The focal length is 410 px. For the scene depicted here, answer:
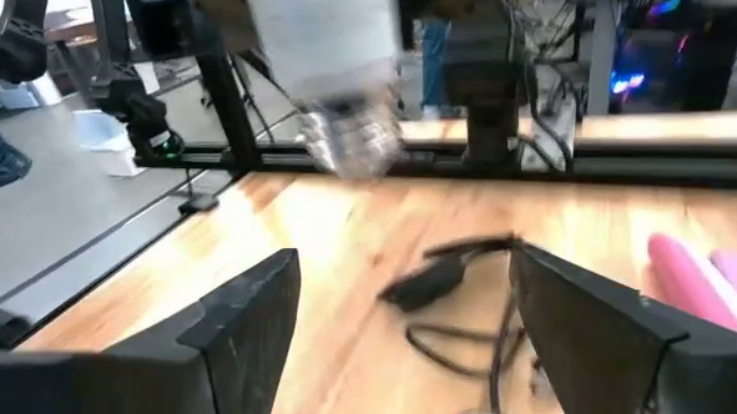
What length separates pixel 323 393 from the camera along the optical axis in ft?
0.902

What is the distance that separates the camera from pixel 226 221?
1.699 feet

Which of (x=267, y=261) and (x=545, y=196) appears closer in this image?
(x=267, y=261)

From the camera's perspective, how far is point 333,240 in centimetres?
43.0

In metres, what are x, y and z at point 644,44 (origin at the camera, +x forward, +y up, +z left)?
(1.635, 0.661, -1.121)

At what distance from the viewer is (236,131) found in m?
0.592

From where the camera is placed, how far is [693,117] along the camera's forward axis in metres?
0.492

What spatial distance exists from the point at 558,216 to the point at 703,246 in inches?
4.35

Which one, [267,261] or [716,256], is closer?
[267,261]

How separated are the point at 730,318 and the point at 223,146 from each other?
2.114 ft

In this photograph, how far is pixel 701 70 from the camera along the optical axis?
5.437ft

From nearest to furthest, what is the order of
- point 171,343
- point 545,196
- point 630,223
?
point 171,343 → point 630,223 → point 545,196

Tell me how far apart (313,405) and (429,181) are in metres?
0.301

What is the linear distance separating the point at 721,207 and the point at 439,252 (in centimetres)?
24.7

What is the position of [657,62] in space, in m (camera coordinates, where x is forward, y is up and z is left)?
(1.663, 0.595, -1.197)

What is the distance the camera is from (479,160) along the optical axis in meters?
0.462

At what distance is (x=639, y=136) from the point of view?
466mm

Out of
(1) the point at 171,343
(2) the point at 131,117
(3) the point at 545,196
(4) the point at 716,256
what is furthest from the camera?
(2) the point at 131,117

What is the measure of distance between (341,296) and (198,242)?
0.226 m

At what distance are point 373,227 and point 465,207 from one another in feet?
0.327

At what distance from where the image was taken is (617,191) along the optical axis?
1.309 ft

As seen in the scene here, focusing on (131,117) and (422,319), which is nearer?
(422,319)

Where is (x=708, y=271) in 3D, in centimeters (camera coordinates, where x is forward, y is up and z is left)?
(25.4, -4.0, -21.5)
